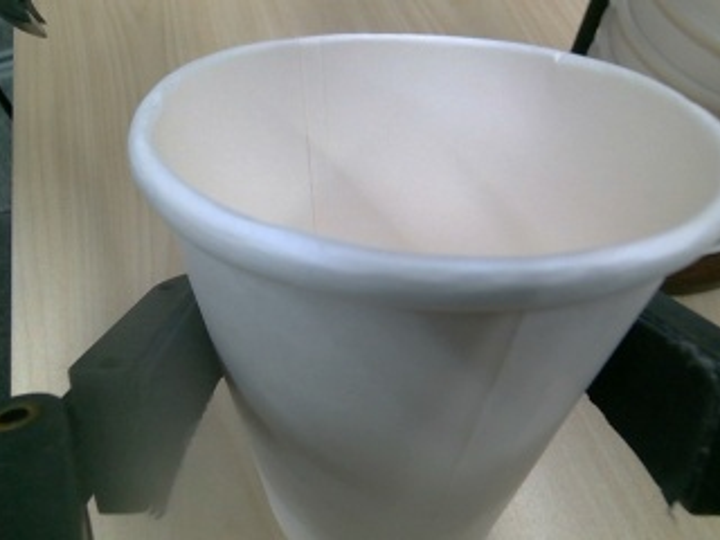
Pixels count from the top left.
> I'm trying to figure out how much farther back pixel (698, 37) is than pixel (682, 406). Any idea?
about 0.05 m
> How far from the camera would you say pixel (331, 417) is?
about 0.06 m
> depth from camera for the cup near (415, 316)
about 0.05 m
